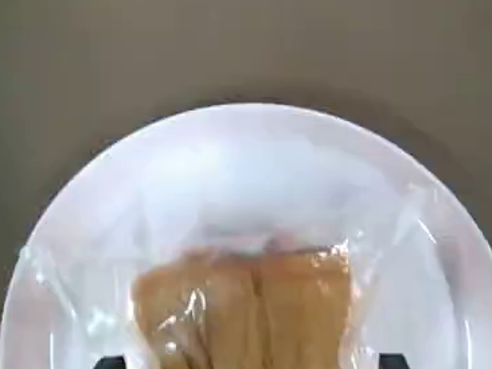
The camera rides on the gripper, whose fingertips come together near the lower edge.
What's the hand-relative offset to the white plate @ (256, 143)? 0.002 metres left, then 0.064 metres up, then 0.044 metres forward
